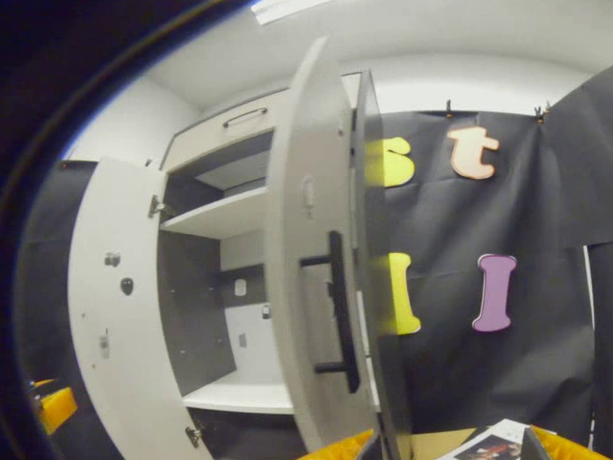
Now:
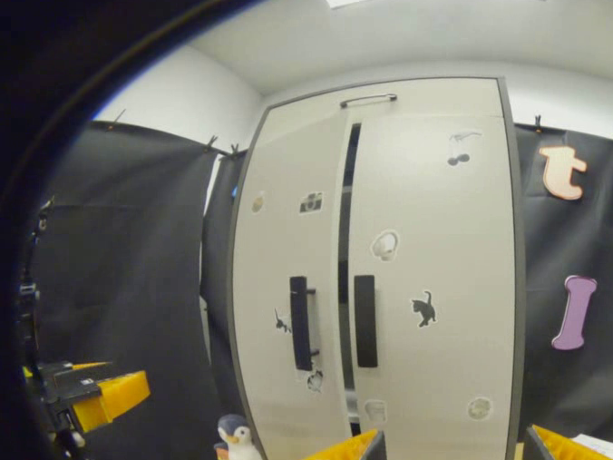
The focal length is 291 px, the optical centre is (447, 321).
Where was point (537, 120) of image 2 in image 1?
[448, 105]
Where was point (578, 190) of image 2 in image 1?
[490, 169]
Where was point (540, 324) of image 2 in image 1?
[458, 307]
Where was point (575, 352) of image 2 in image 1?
[502, 333]
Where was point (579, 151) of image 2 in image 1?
[492, 130]
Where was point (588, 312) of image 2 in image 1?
[510, 290]
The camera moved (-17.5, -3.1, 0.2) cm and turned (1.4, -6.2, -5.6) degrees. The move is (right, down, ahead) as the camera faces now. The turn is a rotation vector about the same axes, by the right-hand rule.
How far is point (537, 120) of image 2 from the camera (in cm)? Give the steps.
Same point in image 1: (448, 105)
Lens distortion: too large to triangulate
Estimated depth ≈ 86.0 cm
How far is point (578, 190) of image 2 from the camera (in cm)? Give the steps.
Same point in image 1: (490, 169)
Lens distortion: too large to triangulate
Estimated depth ≈ 90.6 cm
